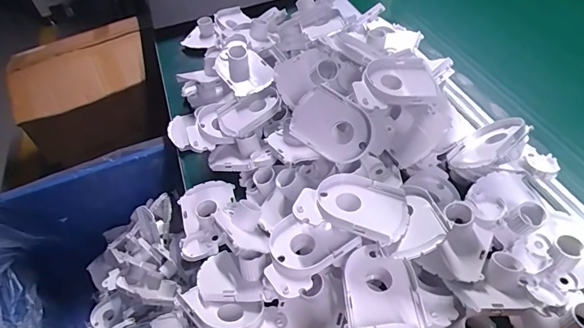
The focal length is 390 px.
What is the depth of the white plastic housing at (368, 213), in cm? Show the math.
Edges: (317, 193), (408, 221)
Physical size ≈ 9.0 cm
Size in pixels = √((408 − 317)² + (221 − 193)²) = 95 px
Depth = focal length × physical size / size in pixels = 390 × 9.0 / 95 = 36.9 cm
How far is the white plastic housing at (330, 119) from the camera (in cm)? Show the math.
Edges: (297, 105), (366, 151)
Physical size ≈ 9.1 cm
Size in pixels = √((366 − 297)² + (151 − 105)²) = 83 px
Depth = focal length × physical size / size in pixels = 390 × 9.1 / 83 = 42.8 cm
